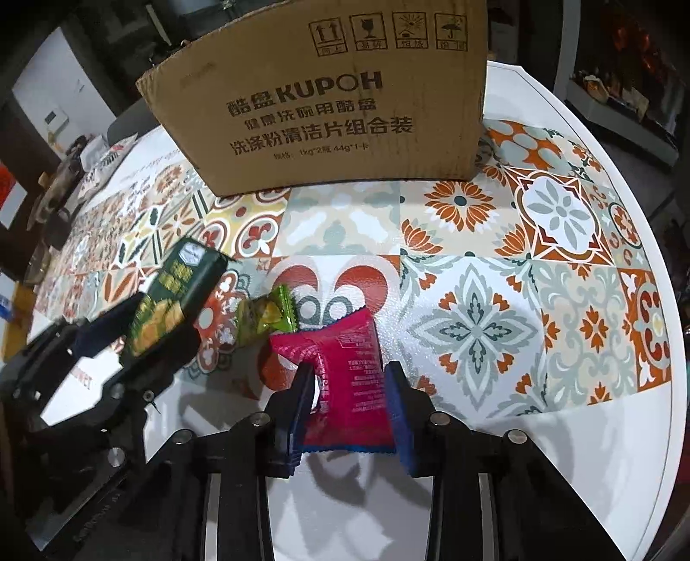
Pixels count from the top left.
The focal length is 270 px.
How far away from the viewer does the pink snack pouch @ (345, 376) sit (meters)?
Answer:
Maybe 0.113 m.
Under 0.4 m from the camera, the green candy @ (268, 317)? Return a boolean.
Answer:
True
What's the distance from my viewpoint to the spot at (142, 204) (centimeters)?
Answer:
About 29.0 cm from the camera.
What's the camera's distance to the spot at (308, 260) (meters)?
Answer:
Close to 0.180 m.
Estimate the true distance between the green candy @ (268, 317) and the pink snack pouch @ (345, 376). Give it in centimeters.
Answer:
Best guess: 6.8 cm.
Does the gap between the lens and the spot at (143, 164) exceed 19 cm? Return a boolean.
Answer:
True
